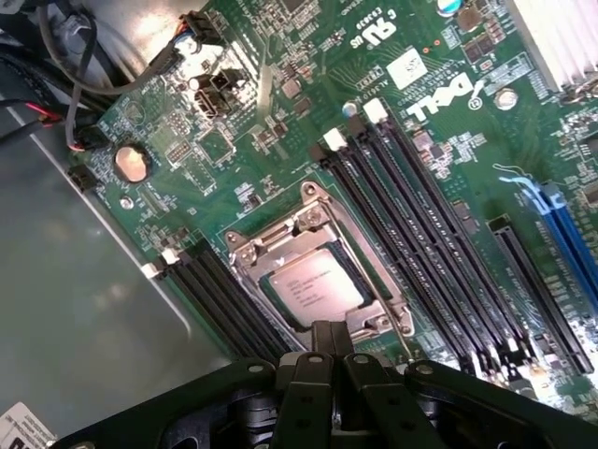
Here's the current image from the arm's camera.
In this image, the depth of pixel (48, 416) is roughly 157 millimetres.
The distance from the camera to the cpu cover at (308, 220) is 185 millimetres.
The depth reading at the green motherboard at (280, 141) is 180 millimetres.
